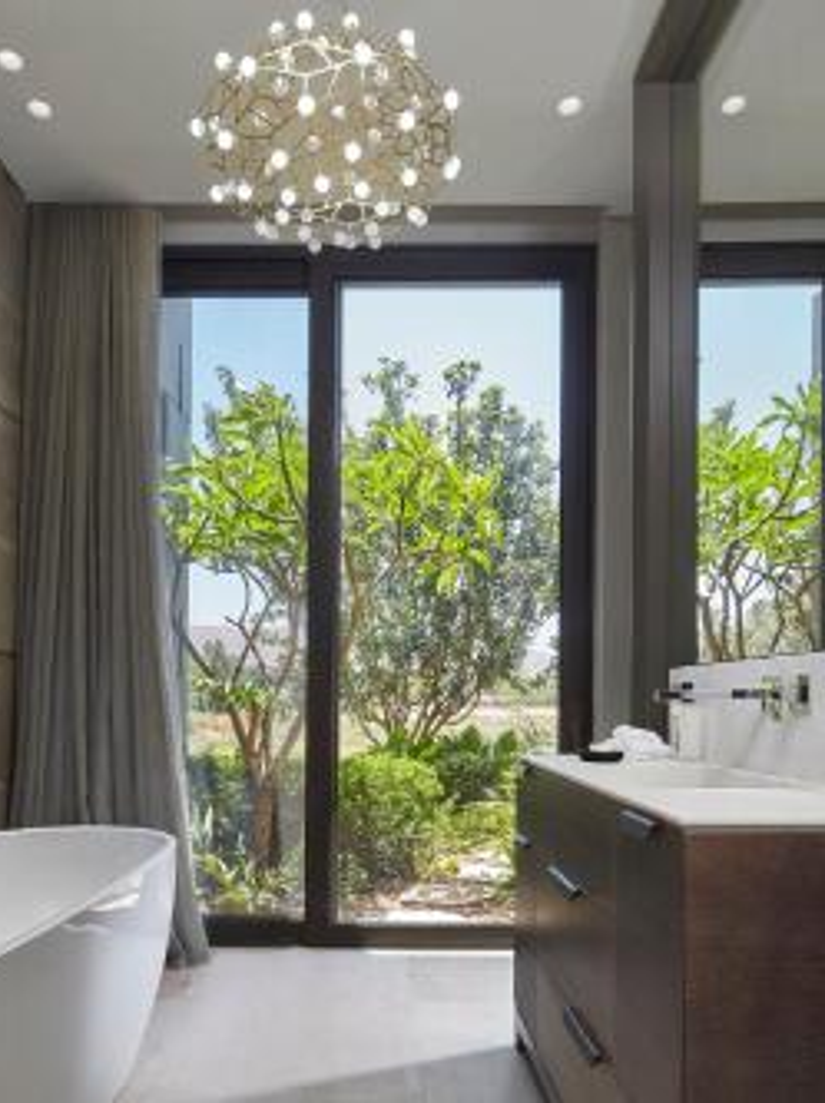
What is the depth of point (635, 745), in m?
2.77
